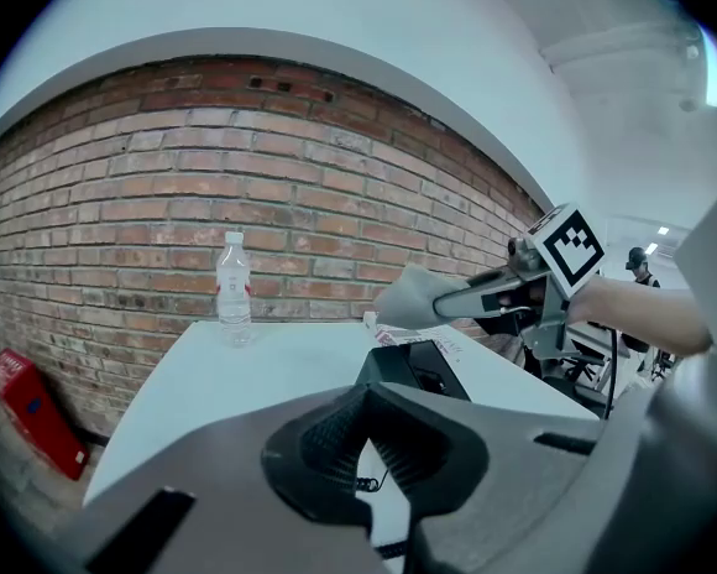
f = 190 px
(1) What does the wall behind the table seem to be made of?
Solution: It seems to be made of bricks.
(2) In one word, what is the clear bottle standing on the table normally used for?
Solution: Drinking
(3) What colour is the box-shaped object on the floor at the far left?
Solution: It is red.
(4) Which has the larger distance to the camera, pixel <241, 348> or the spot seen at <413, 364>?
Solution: pixel <241, 348>
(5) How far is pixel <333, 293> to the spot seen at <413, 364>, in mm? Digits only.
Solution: 334
